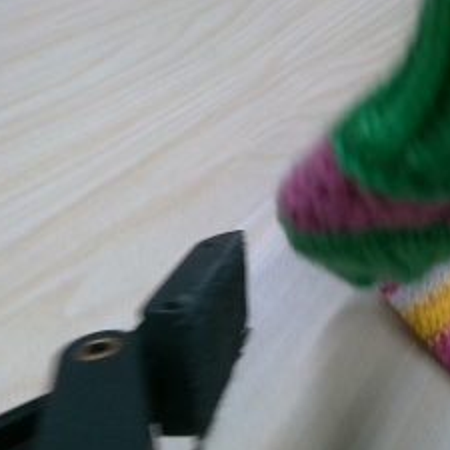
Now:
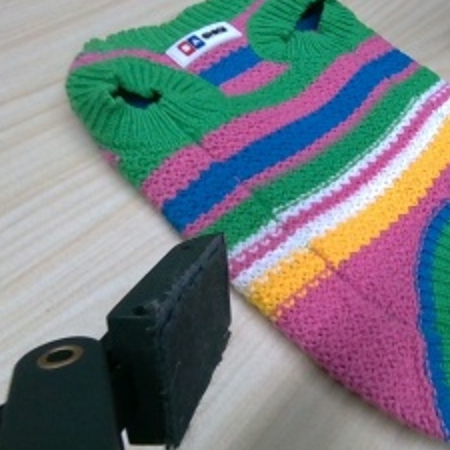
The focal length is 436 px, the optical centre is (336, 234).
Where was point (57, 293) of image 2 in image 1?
[0, 291]
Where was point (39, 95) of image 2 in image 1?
out of view
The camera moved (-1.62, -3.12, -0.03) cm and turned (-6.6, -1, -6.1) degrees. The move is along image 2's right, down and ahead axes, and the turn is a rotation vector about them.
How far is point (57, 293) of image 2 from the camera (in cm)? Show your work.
Same point in image 1: (0, 291)
Lens distortion: small
With the camera's turn undone = (0, 291) rotated by (6.6, 1, 6.1) degrees = (12, 205)
Disparity in y = 205 - 293 = -88 px
Pixels from centre = 205 - 234 = -29 px
Depth = (focal length × move down - pixels from centre × move ahead) / disparity = (436 × (-3.12) - (-29) × (-0.03)) / (-88) = (-1360.32 - 0.87) / (-88) = -1361.19 / (-88) = 15.5 cm
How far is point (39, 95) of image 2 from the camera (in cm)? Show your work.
Same point in image 1: out of view, so can't triangulate
Depth by eye ≈ 20.0 cm
